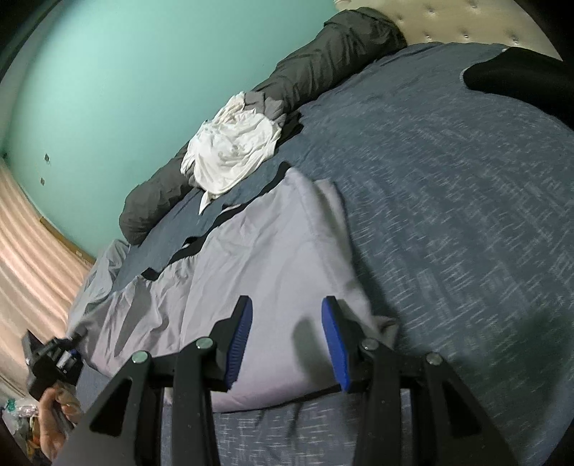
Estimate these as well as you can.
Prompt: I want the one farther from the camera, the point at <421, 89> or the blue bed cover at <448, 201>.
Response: the point at <421, 89>

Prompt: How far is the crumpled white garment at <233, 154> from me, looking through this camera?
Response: 63.3 centimeters

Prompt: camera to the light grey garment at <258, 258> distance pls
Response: 22.3 centimeters

